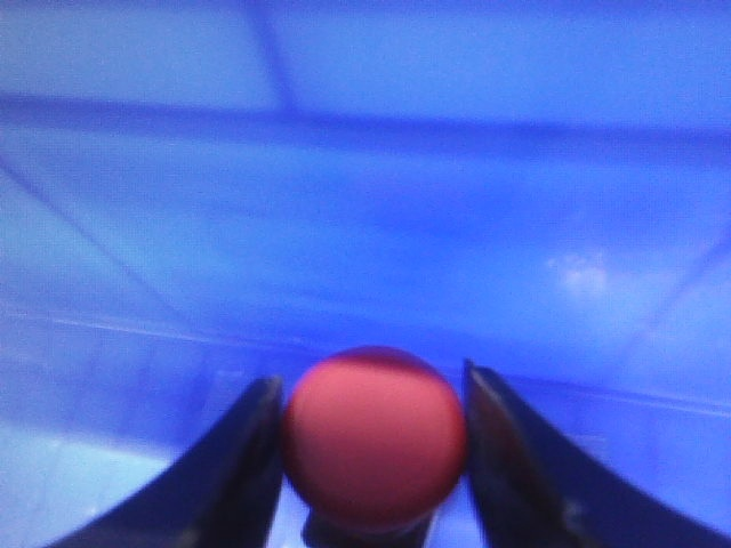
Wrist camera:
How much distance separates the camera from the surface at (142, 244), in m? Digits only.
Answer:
0.129
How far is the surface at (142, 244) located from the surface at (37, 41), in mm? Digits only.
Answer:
61
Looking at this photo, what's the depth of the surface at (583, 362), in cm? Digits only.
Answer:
13.9
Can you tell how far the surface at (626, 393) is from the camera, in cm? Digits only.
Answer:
15.3
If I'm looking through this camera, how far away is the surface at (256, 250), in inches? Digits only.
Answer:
4.6
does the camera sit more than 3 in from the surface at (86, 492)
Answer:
yes
